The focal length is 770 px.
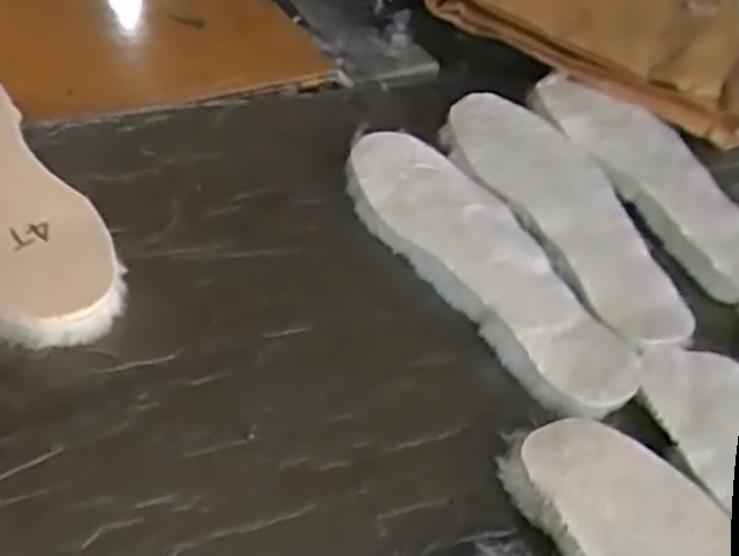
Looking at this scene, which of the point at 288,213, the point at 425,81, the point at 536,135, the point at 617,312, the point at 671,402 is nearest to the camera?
the point at 671,402

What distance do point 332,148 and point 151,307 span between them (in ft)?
0.628

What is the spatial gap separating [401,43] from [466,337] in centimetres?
37.8

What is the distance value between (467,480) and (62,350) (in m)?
0.230

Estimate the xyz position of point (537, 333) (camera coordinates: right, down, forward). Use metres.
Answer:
(0.099, 0.033, 0.453)

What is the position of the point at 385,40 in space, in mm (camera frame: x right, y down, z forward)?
(15, -227, 737)

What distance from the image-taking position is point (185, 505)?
1.204 ft

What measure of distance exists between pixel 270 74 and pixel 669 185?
345mm

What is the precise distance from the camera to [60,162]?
0.531m

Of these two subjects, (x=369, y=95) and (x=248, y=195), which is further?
(x=369, y=95)

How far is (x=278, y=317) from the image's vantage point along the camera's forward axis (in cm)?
45.9

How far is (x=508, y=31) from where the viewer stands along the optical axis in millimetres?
643

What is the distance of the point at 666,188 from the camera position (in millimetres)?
560

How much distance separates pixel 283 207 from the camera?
1.734 feet

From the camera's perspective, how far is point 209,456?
15.23 inches

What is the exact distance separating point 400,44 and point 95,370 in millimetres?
460

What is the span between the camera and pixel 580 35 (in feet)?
2.139

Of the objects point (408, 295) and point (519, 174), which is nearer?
point (408, 295)

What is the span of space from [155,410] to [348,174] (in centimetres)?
22.7

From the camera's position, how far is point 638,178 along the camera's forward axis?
0.569 meters

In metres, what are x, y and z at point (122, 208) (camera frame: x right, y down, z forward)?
(-0.163, -0.046, 0.506)

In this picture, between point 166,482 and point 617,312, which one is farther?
point 617,312

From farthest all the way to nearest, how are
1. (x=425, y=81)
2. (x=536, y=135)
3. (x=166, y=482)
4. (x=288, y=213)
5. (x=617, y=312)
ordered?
1. (x=425, y=81)
2. (x=536, y=135)
3. (x=288, y=213)
4. (x=617, y=312)
5. (x=166, y=482)
